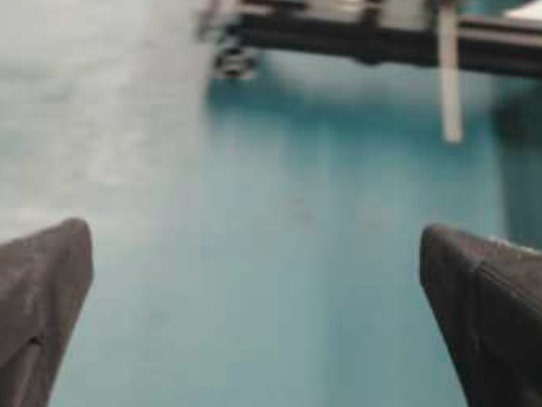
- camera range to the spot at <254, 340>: 0.380 meters
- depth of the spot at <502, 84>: 0.495 meters
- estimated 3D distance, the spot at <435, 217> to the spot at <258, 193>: 0.075 meters
